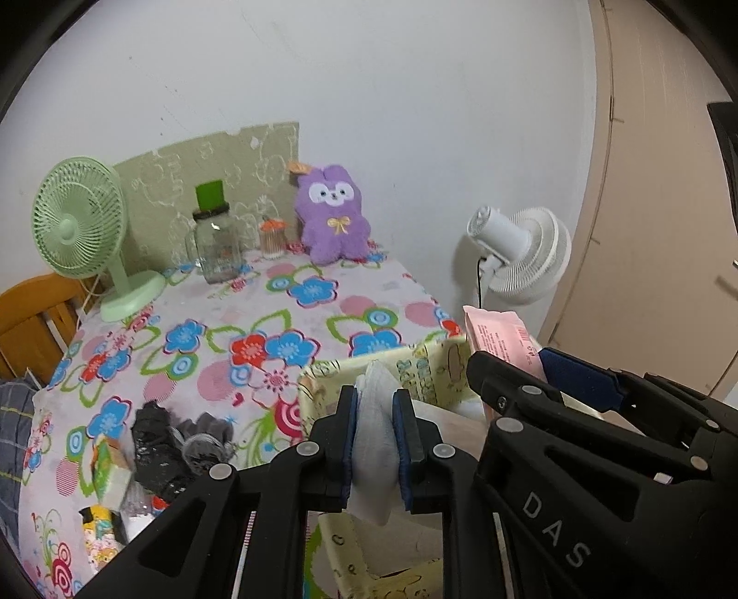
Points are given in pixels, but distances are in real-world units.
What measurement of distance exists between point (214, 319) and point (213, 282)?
12.3cm

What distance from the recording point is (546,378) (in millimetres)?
123

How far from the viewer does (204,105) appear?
37.0cm

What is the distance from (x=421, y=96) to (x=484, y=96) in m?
0.199

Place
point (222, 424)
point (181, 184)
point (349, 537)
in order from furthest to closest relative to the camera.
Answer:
point (181, 184)
point (222, 424)
point (349, 537)

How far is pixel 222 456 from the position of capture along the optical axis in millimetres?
199

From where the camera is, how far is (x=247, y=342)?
13.78 inches

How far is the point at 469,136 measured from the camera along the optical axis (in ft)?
1.981

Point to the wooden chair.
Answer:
[32, 314]

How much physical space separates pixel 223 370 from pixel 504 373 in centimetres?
31.4

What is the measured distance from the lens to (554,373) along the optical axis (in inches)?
4.82

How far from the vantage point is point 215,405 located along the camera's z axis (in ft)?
0.880

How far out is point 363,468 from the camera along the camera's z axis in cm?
8.4

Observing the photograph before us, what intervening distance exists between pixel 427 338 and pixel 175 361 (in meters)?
0.341

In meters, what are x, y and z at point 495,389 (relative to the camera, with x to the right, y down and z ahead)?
(0.046, 0.025, 0.097)

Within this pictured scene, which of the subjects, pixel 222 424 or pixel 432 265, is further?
pixel 432 265

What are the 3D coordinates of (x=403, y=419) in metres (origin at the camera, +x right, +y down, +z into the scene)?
(0.011, 0.033, 0.092)

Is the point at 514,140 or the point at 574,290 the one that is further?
the point at 574,290
